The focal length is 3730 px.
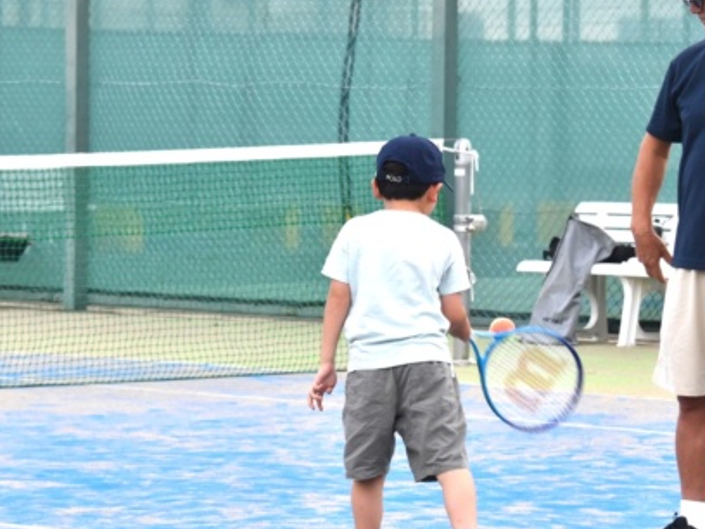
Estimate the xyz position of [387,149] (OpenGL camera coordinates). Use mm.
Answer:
(96, 312, -10123)

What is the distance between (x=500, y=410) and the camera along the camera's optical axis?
11.1 meters

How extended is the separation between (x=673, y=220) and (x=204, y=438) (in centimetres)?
669

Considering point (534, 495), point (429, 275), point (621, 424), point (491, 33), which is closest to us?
point (429, 275)

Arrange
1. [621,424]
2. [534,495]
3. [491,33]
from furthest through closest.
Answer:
[491,33] → [621,424] → [534,495]

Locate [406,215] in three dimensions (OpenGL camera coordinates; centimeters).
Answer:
(15, 13, -1022)

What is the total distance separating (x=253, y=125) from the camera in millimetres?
24924

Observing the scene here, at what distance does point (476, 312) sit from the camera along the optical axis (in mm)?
23046

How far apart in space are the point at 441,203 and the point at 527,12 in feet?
6.60

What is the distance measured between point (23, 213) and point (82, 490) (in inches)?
532

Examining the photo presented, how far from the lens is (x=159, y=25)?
25.6m

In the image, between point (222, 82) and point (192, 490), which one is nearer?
point (192, 490)

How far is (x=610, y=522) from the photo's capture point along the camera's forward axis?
11.9 meters

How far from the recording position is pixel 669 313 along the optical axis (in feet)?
34.8

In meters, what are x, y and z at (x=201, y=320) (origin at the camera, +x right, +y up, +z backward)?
(-0.99, -0.37, -24.40)

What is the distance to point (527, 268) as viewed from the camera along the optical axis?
22.2m

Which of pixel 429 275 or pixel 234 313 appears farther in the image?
pixel 234 313

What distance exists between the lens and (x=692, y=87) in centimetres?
1065

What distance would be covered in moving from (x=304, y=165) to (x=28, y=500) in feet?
38.9

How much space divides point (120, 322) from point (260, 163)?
138 cm

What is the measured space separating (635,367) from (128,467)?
655 centimetres

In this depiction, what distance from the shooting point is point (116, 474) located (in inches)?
532

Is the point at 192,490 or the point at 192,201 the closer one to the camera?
the point at 192,490
